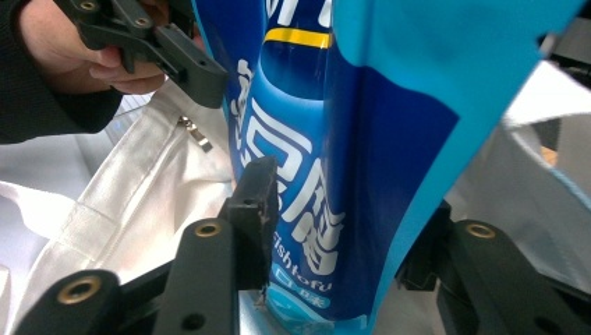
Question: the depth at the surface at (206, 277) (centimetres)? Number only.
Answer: 5

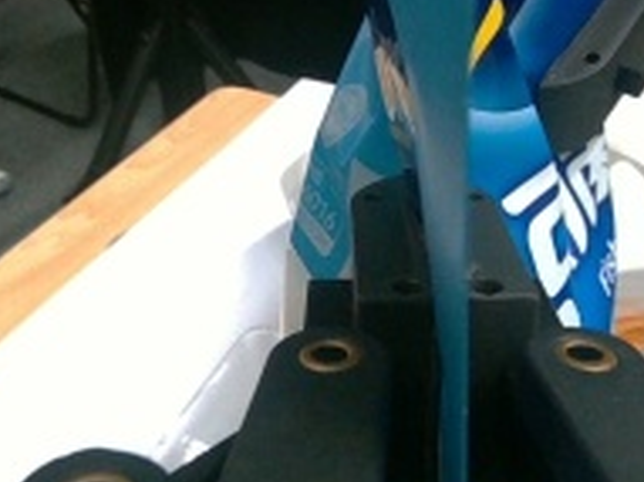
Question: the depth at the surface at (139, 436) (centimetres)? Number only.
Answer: 40

